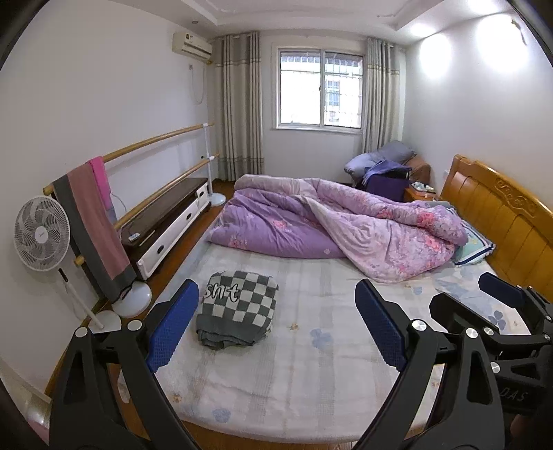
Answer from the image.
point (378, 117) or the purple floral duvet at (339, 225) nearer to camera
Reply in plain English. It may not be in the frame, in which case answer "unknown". Checking point (378, 117) against the purple floral duvet at (339, 225), the one with less depth is the purple floral duvet at (339, 225).
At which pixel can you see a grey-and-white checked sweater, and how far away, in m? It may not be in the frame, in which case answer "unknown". (238, 307), 0.762 m
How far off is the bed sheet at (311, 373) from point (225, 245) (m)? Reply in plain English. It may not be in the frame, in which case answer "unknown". Point (225, 245) and the bed sheet at (311, 373) are 0.836 m apart.
